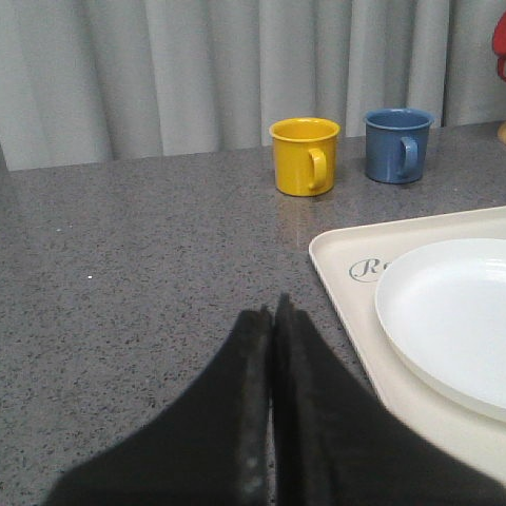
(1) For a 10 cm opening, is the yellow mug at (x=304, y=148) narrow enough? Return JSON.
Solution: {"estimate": true}
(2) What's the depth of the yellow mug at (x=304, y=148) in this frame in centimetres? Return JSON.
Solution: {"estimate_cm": 54.6}
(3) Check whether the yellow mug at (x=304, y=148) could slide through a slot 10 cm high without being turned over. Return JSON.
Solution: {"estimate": true}
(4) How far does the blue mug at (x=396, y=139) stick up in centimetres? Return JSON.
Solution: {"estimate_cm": 6.9}
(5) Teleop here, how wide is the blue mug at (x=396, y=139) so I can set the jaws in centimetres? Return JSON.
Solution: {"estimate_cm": 6.8}
